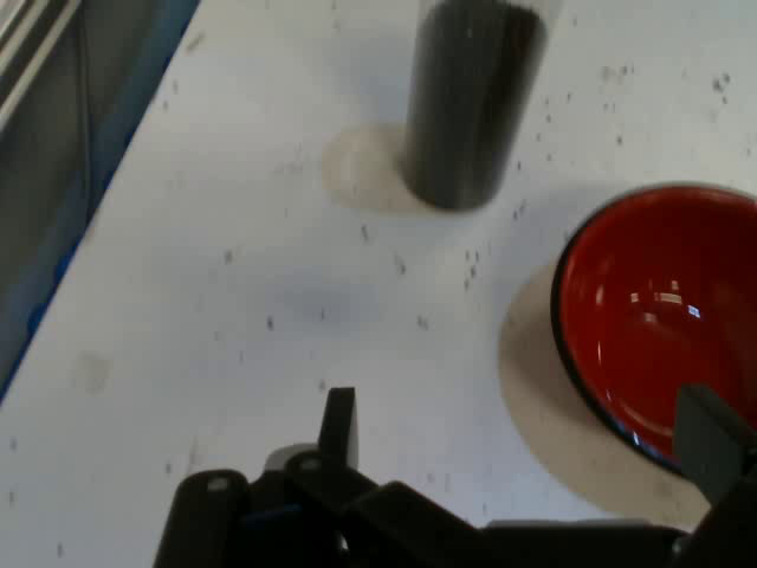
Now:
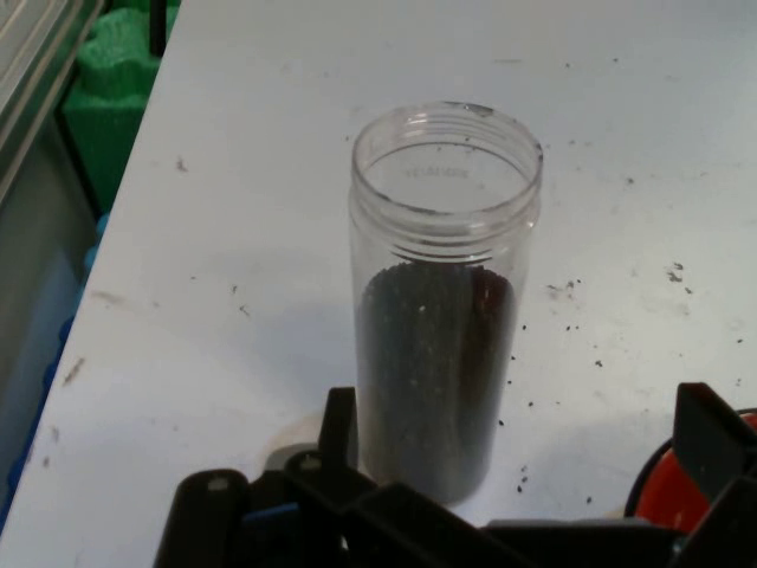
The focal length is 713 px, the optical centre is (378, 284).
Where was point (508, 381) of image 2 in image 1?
[537, 138]
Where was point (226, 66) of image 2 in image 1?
out of view
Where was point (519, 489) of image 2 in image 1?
[515, 215]
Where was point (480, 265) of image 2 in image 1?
[521, 2]
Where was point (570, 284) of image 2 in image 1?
[622, 73]
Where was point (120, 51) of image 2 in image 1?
out of view
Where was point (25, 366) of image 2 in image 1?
[141, 53]
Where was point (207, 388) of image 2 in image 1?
[295, 84]
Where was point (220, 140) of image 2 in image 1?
out of view
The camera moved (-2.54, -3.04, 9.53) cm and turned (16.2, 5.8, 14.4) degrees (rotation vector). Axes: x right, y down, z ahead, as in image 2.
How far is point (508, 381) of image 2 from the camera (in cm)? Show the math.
Same point in image 1: (537, 138)
Lens distortion: small
Without the rotation = (537, 138) rotated by (-16.2, -5.8, -14.4) degrees = (445, 316)
Parallax in y = 316 − 381 = -65 px
Pixels from centre = 316 − 284 = 32 px
Depth = (focal length × move down − pixels from centre × move ahead) ÷ parallax = (713 × (-3.04) − 32 × 9.53) ÷ (-65) = (-2167.52 − 304.96) ÷ (-65) = -2472.48 ÷ (-65) = 38.0 cm
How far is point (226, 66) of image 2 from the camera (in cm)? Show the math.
Same point in image 1: out of view, so can't triangulate
Estimated depth ≈ 61.8 cm
